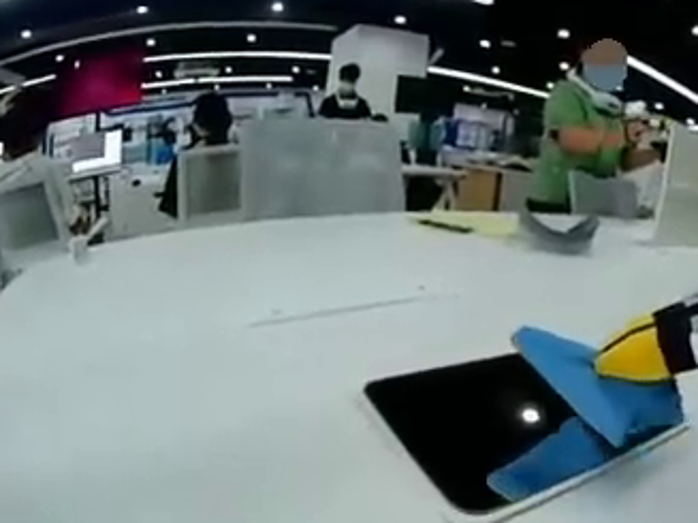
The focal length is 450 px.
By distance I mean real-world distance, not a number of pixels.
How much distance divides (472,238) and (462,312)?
444 millimetres

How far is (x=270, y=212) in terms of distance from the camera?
44.05 inches

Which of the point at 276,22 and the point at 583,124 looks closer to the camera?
the point at 583,124

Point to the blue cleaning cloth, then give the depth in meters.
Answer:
(581,413), 0.222 meters

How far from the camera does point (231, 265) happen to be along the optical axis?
719 mm

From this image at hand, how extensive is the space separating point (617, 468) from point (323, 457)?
203 mm

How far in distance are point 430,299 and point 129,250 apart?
0.64 m

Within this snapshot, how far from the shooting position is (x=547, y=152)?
64.62 inches

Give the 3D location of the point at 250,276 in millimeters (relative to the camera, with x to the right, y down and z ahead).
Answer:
(-144, 17, 655)

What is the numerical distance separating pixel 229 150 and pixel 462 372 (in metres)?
1.66

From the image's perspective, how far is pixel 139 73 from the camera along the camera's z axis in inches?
98.09

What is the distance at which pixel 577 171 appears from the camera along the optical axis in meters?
1.56

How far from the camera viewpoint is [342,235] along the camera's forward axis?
0.91 metres

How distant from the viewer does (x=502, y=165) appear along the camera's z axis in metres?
4.76

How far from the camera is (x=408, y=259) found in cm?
74.7

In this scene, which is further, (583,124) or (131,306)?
(583,124)

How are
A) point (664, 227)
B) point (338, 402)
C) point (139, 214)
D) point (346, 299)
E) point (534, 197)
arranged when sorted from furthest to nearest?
point (139, 214) → point (534, 197) → point (664, 227) → point (346, 299) → point (338, 402)

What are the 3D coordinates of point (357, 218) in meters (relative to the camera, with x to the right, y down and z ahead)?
(0.018, -0.103, 1.105)
